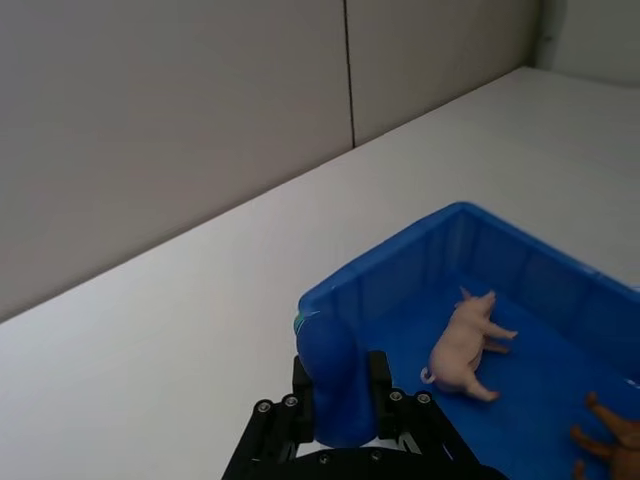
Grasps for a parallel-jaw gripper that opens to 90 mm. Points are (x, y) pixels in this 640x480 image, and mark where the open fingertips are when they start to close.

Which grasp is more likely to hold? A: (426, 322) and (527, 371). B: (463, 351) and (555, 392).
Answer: A

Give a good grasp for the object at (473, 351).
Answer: [[424, 325], [503, 374]]

